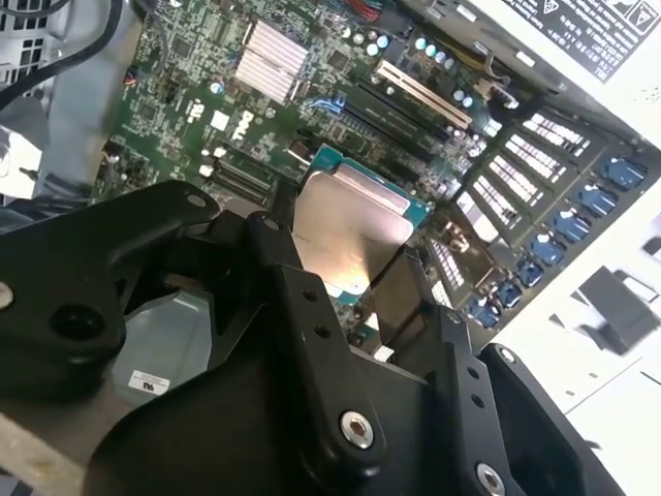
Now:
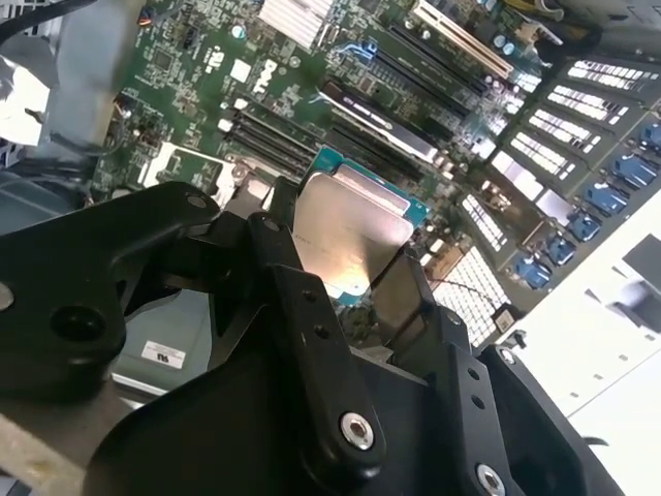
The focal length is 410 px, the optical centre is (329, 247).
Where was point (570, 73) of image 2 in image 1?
[524, 125]
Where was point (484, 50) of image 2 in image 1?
[444, 104]
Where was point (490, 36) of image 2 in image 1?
[450, 91]
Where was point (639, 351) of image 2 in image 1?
[608, 370]
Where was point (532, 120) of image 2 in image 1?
[491, 165]
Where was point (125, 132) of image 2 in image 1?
[114, 175]
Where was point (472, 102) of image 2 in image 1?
[437, 148]
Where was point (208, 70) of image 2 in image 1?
[189, 120]
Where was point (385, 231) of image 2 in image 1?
moved
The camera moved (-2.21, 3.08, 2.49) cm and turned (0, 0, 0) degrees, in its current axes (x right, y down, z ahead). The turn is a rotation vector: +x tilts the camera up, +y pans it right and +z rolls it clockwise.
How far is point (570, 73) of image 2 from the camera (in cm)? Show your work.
Match in image 1: (524, 125)
Lens distortion: small
With the camera's turn undone = (524, 125) rotated by (0, 0, 0) degrees = (524, 125)
Shift in y = 125 - 73 = 52 px
Pixels from centre = 125 - 247 = -122 px
Depth = (focal length * move down - pixels from centre * move ahead) / shift = (410 * 3.08 - (-122) * 2.49) / 52 = (1262.8 - (-303.78)) / 52 = 1566.58 / 52 = 30.1 cm
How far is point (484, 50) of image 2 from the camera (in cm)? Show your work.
Match in image 1: (444, 104)
Lens distortion: small
With the camera's turn undone = (444, 104) rotated by (0, 0, 0) degrees = (444, 104)
Shift in y = 104 - 50 = 54 px
Pixels from centre = 104 - 247 = -143 px
Depth = (focal length * move down - pixels from centre * move ahead) / shift = (410 * 3.08 - (-143) * 2.49) / 54 = (1262.8 - (-356.07)) / 54 = 1618.87 / 54 = 30.0 cm
